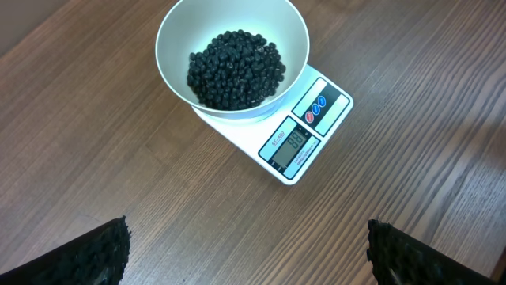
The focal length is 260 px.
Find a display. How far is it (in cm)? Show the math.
Position in the image: (288, 150)
Edges: (277, 164), (301, 134)
Span in the image = √((301 - 277)² + (164 - 134)²) = 38 px
Real span ≈ 5.0 cm
Depth = focal length · real span / span in the image = 260 · 5.0 / 38 = 34.2 cm
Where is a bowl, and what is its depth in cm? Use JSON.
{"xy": [199, 19], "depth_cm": 32.5}
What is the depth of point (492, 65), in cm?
38.2
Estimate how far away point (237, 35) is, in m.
0.344
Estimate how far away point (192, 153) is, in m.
0.352
